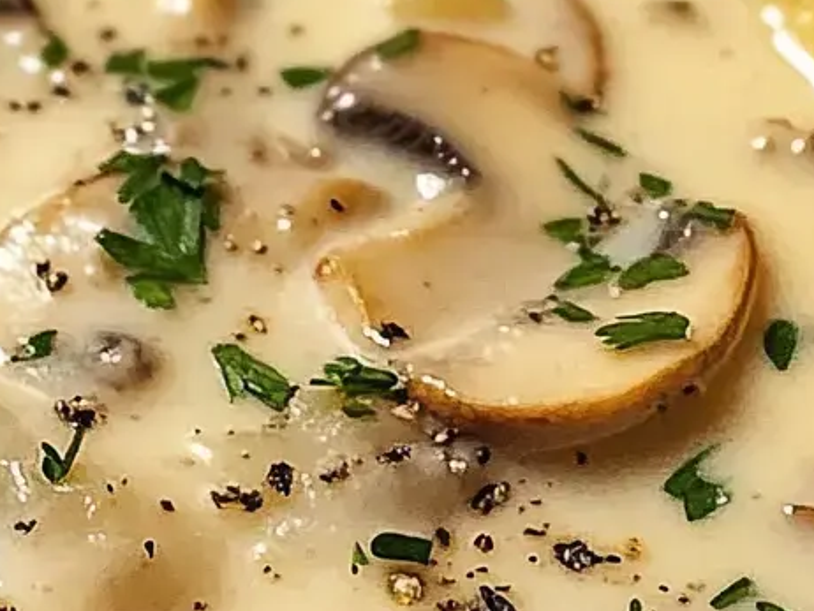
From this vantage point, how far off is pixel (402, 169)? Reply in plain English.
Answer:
Looks like 35 centimetres.
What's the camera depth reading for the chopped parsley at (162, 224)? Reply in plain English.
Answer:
34 centimetres or so.
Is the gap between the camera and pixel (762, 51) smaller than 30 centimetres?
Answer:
No
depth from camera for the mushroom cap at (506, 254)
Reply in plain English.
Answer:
Roughly 34 centimetres.
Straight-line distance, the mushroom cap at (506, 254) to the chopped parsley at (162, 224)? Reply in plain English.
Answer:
Best guess: 3 centimetres.
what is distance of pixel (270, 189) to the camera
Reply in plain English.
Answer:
I'd estimate 34 centimetres.
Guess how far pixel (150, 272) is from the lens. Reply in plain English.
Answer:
34 centimetres.
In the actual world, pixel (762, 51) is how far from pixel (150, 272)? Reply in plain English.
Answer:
Roughly 6 centimetres.
